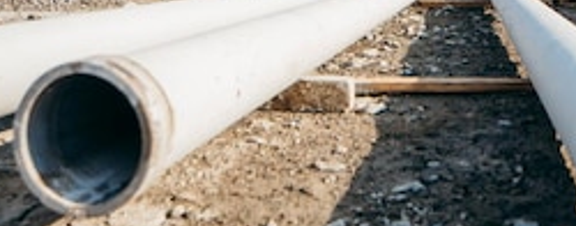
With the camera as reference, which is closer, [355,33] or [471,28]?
[355,33]

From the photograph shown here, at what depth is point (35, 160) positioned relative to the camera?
136cm

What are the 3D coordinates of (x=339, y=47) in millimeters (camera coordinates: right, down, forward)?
(195, -239, 2755)

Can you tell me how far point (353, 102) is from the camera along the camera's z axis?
273cm

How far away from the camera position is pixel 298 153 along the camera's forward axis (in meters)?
2.27

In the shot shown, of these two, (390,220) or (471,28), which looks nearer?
(390,220)

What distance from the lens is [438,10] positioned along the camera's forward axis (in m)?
5.68

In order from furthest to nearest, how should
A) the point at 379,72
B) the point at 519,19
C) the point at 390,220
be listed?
the point at 379,72 → the point at 519,19 → the point at 390,220

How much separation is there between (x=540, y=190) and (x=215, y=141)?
105 centimetres

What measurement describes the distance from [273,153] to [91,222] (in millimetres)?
637

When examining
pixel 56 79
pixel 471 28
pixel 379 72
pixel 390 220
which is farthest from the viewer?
pixel 471 28

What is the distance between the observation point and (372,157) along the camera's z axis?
7.19 ft

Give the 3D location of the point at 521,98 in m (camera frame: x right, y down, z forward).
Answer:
(0.88, -0.06, 2.72)

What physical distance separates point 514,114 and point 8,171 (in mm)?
1563

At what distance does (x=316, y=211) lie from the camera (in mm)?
1820

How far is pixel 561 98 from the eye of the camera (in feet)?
5.30

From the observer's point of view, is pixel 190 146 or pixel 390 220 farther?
pixel 390 220

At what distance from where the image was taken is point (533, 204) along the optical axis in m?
1.70

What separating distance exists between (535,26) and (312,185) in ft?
3.16

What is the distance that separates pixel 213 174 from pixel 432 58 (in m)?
1.88

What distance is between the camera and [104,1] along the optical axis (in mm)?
6201

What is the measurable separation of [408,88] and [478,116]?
36 centimetres

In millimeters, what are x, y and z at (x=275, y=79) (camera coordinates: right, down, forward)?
(-25, -84, 1936)
